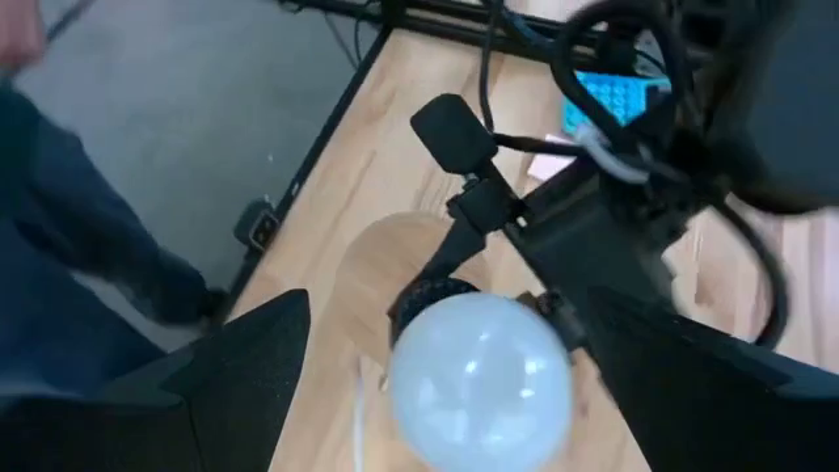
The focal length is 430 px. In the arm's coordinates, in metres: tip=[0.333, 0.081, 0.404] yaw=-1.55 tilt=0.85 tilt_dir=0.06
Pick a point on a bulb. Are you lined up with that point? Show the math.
Bulb: at (479, 374)
Going straight down, the gripper lands at: (455, 334)
Error right in the image: about 0.007 m
Error up in the image: about -0.011 m
Image right, in the arm's axes = (cos(yaw), sin(yaw)) = (cos(-1.55), sin(-1.55)) = (0.021, -1.000)
Image up, in the arm's axes = (-sin(yaw), cos(yaw)) = (1.000, 0.021)
Move = error right * image right + error up * image up = 0.007 * (0.021, -1.000) + (-0.011) * (1.000, 0.021) = (-0.011, -0.007) m
Target = tip + move = (0.333, 0.081) + (-0.011, -0.007) = (0.322, 0.074) m
Distance to move = sqrt((-0.011)^2 + (-0.007)^2) = 0.013 m
Lined up (within 0.02 m)? 0.013 < 0.02, so yes
